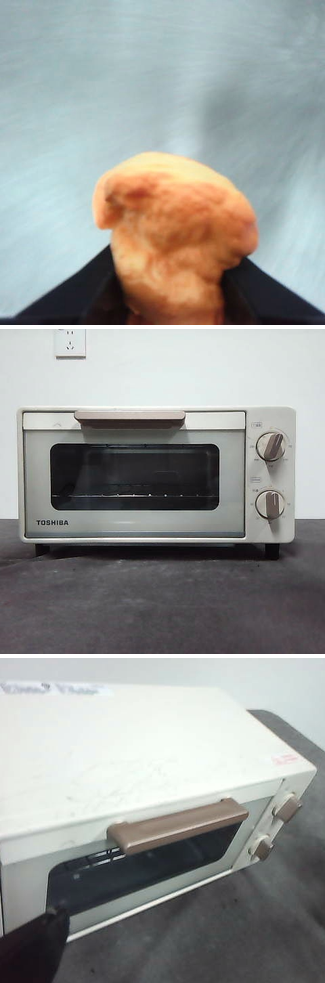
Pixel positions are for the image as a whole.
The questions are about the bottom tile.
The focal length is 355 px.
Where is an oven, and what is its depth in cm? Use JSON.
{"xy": [117, 781], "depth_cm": 29.0}
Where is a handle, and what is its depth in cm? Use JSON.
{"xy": [177, 826], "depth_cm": 29.1}
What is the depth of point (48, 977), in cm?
10.8
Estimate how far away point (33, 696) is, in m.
0.343
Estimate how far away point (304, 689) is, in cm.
120.4
